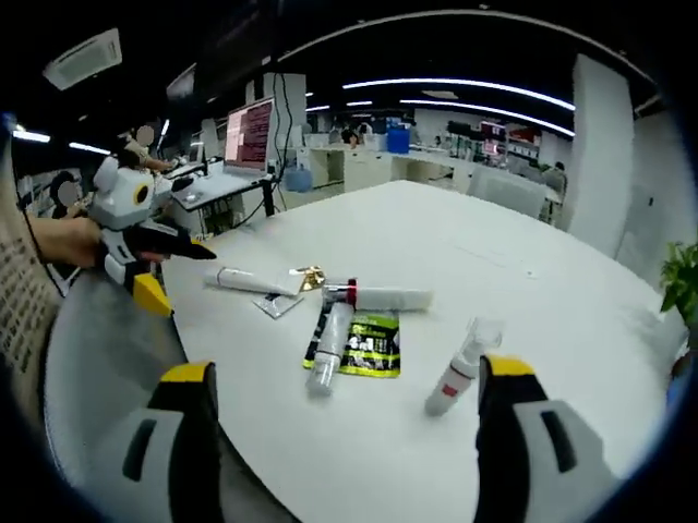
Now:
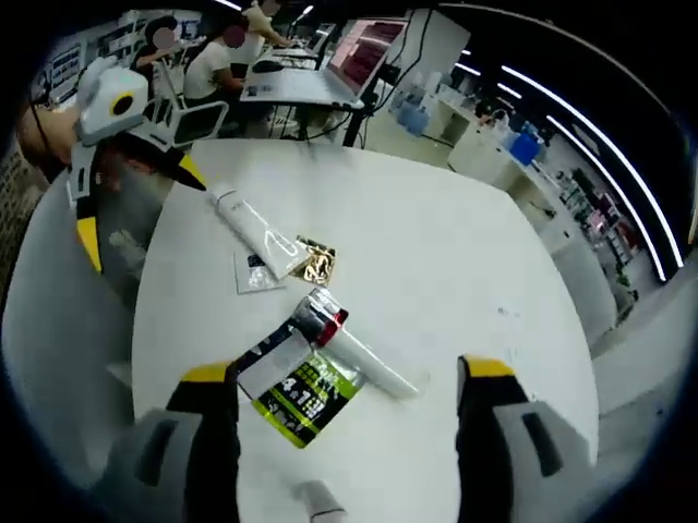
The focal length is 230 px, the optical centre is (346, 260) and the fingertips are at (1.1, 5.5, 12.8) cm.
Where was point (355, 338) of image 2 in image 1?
[371, 287]
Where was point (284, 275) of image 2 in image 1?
[298, 291]
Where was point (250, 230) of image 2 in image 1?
[255, 281]
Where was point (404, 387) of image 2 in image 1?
[424, 294]
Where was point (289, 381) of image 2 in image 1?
[352, 340]
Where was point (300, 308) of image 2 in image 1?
[324, 295]
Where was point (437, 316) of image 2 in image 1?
[410, 261]
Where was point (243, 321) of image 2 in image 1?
[292, 330]
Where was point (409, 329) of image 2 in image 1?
[399, 276]
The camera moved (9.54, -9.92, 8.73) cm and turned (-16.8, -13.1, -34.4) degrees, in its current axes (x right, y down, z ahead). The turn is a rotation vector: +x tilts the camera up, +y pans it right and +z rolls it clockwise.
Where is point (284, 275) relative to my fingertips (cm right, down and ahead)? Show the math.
Same point in image 1: (298, 291)
Lens distortion: small
Corrected for the turn = (298, 291) rotated by (16.8, 13.1, 34.4) degrees = (359, 210)
Disparity in x = 359 − 284 = 75 px
Pixels from centre = 359 − 346 = 13 px
Depth = (focal length × move right − pixels from centre × move ahead) ÷ disparity = (230 × 9.54 − 13 × 8.73) ÷ 75 = (2194.2 − 113.49) ÷ 75 = 2080.71 ÷ 75 = 27.7 cm
Right of the camera ≈ -7.8 cm
Down from the camera ≈ 1.8 cm
Offset = (right, down, depth) − fingertips = (-7.8, 1.8, 27.7) − (1.1, 5.5, 12.8) = (-8.9, -3.7, 14.9) cm
Between the fingers? no
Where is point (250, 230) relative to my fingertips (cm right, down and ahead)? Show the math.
Same point in image 1: (255, 281)
Lens distortion: small
Corrected for the turn = (255, 281) rotated by (16.8, 13.1, 34.4) degrees = (330, 178)
Disparity in x = 330 − 250 = 80 px
Pixels from centre = 330 − 346 = -16 px
Depth = (focal length × move right − pixels from centre × move ahead) ÷ disparity = (230 × 9.54 − (-16) × 8.73) ÷ 80 = (2194.2 − (-139.68)) ÷ 80 = 2333.88 ÷ 80 = 29.2 cm
Right of the camera ≈ -13.1 cm
Down from the camera ≈ -4.1 cm
Offset = (right, down, depth) − fingertips = (-13.1, -4.1, 29.2) − (1.1, 5.5, 12.8) = (-14.2, -9.6, 16.4) cm
Between the fingers? no
